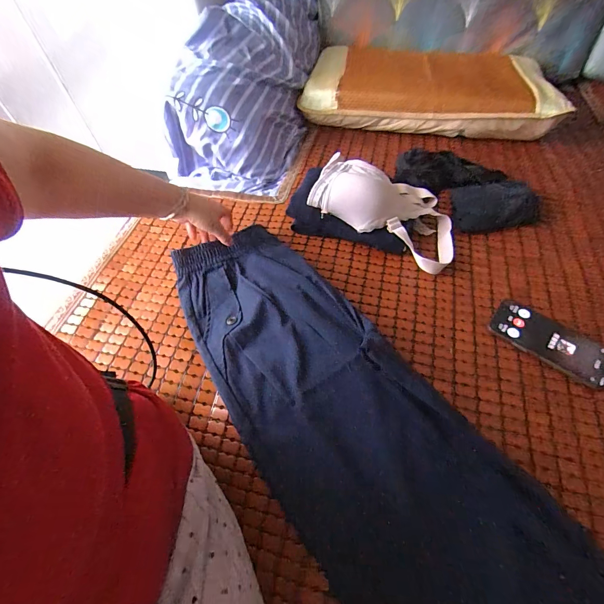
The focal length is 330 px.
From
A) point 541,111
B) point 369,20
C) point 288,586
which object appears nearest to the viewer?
point 288,586

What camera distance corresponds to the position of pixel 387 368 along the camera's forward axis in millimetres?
452

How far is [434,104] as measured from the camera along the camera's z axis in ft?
2.636

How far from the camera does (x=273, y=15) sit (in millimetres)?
895

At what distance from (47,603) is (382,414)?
1.138 feet

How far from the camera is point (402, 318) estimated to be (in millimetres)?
538

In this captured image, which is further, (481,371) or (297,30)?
(297,30)

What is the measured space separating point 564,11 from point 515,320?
3.239 feet

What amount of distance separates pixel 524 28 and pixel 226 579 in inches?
55.78

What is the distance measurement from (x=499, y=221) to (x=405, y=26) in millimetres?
807

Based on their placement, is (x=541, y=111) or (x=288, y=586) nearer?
(x=288, y=586)

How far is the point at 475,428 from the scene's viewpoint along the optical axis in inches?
17.10

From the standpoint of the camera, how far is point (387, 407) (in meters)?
0.429

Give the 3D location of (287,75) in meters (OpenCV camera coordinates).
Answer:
(-0.035, -0.557, 0.807)

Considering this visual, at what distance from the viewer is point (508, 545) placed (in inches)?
13.95

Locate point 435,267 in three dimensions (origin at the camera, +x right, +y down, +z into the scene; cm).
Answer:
(23.2, -5.9, 56.9)

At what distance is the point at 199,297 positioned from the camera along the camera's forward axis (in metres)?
0.561

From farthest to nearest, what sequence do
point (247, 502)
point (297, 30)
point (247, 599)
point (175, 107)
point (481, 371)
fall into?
1. point (297, 30)
2. point (175, 107)
3. point (481, 371)
4. point (247, 502)
5. point (247, 599)

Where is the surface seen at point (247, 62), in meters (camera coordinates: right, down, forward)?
(-0.121, -0.534, 0.732)

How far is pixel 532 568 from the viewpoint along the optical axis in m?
0.344

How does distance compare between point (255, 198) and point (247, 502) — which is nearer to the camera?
point (247, 502)

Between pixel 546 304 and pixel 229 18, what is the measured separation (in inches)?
34.05

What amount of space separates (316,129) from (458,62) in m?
0.457
